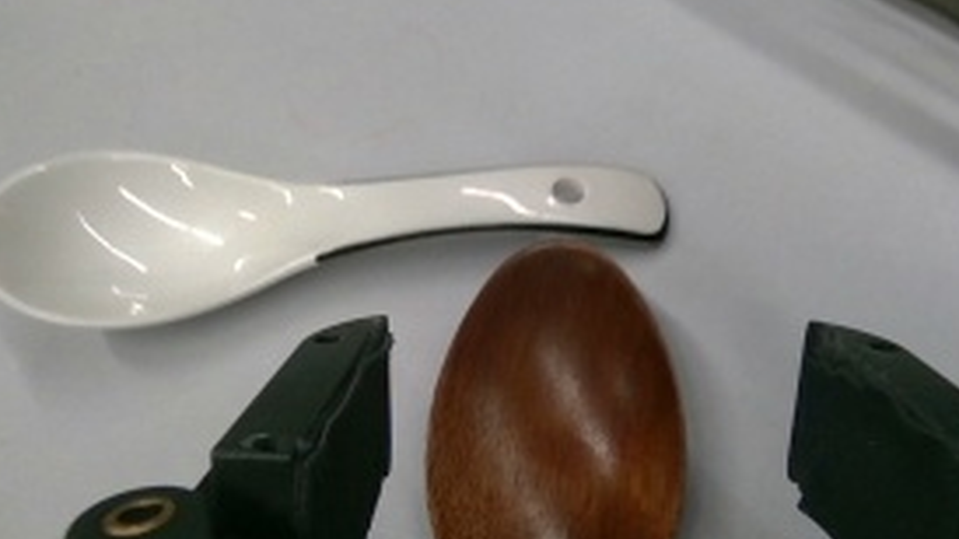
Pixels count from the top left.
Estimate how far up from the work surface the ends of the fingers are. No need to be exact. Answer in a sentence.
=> The tips are 24 millimeters up.
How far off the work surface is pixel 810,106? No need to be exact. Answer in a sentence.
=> Its height is 0 millimeters.
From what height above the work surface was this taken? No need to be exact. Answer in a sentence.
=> It's 125 millimeters up.
